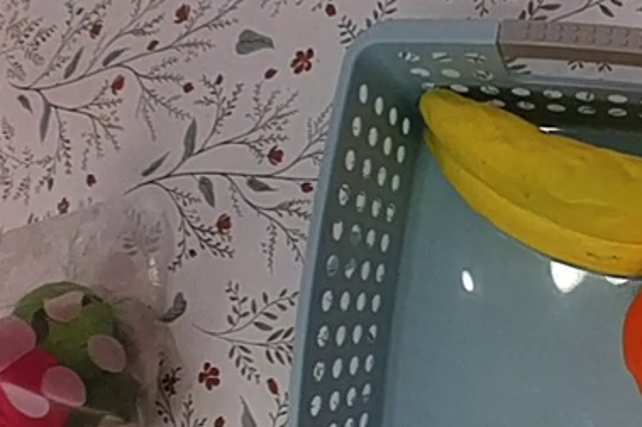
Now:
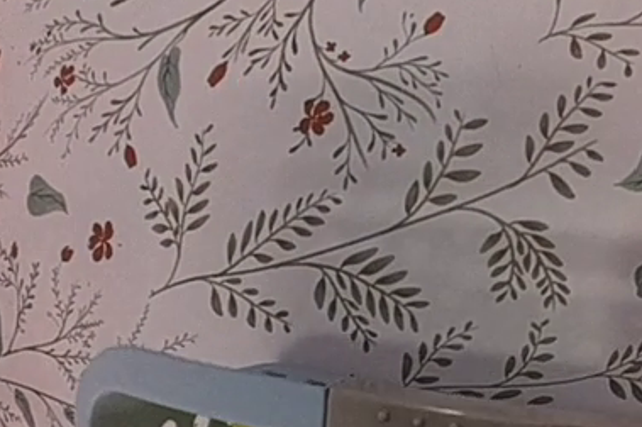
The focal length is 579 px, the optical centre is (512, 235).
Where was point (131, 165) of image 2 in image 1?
[331, 14]
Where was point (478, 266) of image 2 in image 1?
hidden
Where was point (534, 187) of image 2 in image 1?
[591, 12]
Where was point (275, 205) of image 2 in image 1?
hidden
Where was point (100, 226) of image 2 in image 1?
[303, 52]
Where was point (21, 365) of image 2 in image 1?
[211, 158]
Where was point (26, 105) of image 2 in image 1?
out of view
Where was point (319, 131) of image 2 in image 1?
out of view
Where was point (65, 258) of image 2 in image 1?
[268, 76]
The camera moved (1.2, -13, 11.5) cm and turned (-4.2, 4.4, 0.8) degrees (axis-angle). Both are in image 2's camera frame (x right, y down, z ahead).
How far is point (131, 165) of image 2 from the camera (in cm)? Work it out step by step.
Match in image 1: (331, 14)
Lens distortion: too large to triangulate
Estimated depth ≈ 19.2 cm
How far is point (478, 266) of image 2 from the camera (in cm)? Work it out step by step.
Match in image 1: hidden, so can't triangulate
Estimated depth ≈ 17.8 cm
